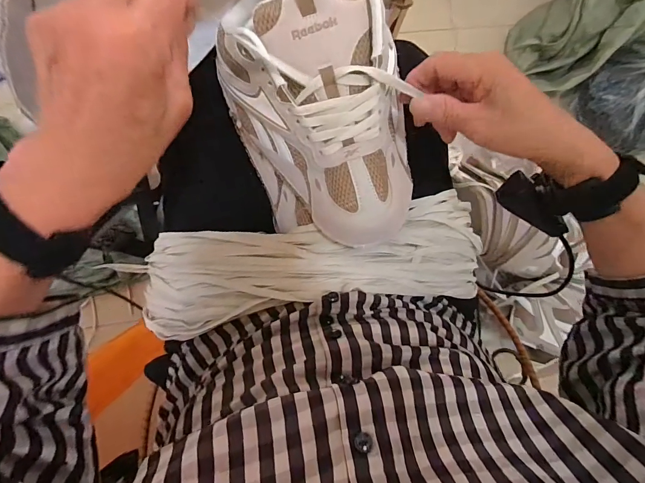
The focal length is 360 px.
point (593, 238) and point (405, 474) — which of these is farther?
point (593, 238)

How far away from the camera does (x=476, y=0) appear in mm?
905

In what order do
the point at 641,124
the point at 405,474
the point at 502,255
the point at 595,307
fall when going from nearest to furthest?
the point at 405,474, the point at 595,307, the point at 502,255, the point at 641,124

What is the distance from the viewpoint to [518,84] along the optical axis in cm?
25.4

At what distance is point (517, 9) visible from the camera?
0.912 m

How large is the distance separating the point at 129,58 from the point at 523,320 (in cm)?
64.2

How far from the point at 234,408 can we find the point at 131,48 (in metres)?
0.236

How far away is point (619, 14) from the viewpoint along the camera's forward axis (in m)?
0.768

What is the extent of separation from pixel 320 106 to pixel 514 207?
0.684ft

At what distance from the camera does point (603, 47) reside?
0.781 m

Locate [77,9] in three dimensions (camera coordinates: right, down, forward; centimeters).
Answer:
(-11.5, -10.9, 17.5)

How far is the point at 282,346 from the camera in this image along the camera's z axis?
316mm

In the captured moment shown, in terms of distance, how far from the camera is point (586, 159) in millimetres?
260

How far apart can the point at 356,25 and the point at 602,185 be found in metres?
0.223

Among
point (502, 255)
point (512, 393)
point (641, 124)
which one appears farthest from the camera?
point (641, 124)

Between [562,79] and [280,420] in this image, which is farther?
[562,79]

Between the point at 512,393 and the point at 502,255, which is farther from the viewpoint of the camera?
the point at 502,255

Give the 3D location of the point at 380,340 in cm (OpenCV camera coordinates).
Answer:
(5.1, 8.6, 31.0)

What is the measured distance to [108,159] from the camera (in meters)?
0.201

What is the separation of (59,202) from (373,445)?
0.227 metres

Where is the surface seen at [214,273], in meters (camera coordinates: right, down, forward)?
(-0.108, 0.033, 0.370)

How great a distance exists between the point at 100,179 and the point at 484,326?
695 millimetres

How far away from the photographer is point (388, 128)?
325mm
